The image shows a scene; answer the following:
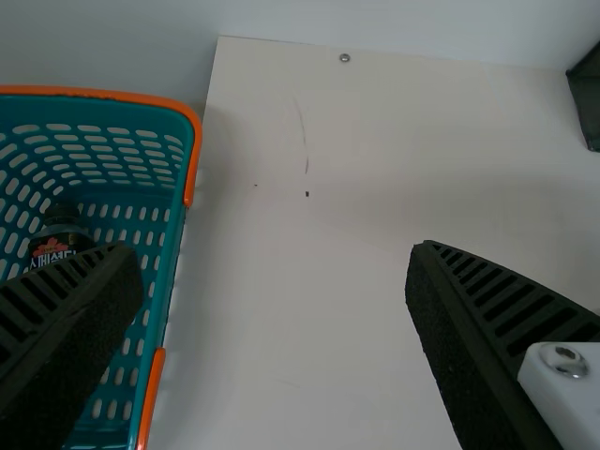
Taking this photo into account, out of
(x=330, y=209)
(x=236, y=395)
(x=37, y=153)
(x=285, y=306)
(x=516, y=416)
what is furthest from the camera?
(x=37, y=153)

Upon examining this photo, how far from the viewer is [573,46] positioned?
466mm

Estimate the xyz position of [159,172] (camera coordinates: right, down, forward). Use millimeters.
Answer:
(-189, -64, 492)

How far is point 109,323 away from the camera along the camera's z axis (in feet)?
0.304

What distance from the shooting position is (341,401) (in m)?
0.334

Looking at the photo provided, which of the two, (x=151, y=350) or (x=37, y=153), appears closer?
(x=151, y=350)

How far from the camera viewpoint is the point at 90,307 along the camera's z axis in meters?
0.084

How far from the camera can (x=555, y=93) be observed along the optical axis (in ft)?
1.600

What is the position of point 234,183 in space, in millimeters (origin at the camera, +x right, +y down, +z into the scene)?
(-73, -40, 410)

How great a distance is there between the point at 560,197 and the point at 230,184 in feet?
1.270

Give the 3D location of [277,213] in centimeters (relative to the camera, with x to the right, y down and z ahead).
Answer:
(-2.4, -0.6, 39.9)

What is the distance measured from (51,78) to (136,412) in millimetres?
550

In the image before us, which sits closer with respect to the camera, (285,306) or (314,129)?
(285,306)

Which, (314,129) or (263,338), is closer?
(263,338)

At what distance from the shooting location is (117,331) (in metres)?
0.098

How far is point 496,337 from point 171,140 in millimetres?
411

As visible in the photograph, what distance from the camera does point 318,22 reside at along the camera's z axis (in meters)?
0.460

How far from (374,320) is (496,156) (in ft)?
0.843

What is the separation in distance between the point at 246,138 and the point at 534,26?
37.9 cm

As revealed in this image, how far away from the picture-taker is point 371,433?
1.069 ft

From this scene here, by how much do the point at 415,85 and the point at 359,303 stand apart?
0.971ft

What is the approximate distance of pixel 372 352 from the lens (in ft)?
1.154

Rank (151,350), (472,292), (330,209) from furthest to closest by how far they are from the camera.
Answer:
1. (330,209)
2. (151,350)
3. (472,292)
